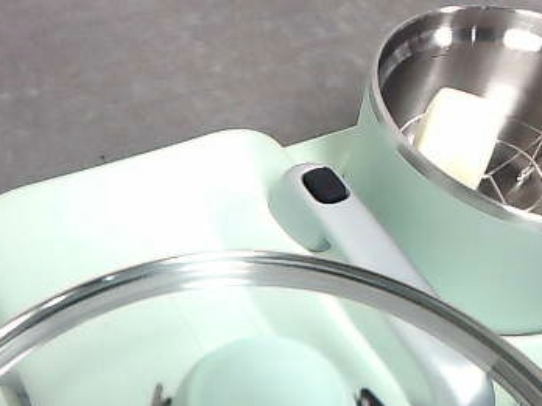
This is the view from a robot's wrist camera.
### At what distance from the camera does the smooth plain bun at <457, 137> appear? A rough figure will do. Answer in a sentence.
In this image, the depth of the smooth plain bun at <457, 137> is roughly 35 cm.

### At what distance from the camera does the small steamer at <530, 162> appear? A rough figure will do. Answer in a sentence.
Measured from the camera, the small steamer at <530, 162> is 40 cm away.

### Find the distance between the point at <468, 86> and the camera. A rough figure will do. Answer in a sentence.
The z-distance from the camera to the point at <468, 86> is 40 cm.

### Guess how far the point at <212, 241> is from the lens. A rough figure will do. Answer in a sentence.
The distance from the camera to the point at <212, 241> comes out to 33 cm.

